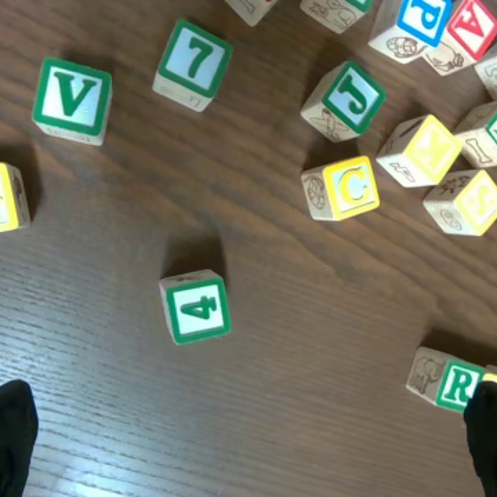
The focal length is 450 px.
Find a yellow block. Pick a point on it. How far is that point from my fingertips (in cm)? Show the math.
Where the fingertips would meet: pixel (242, 408), depth ≈ 9.5 cm
Yellow block: pixel (349, 181), depth ≈ 24.6 cm
Ahead = object depth - fingertip depth = 24.6 - 9.5 = 15.1 cm
Right of the fingertips ≈ 5.7 cm
Down from the fingertips ≈ -7.1 cm
Distance = √(ahead² + right² + down²) = √(15.1² + 5.7² + (-7.1)²) = 17.6 cm
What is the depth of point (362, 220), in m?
0.284
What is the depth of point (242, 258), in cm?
26.5
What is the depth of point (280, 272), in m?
0.272
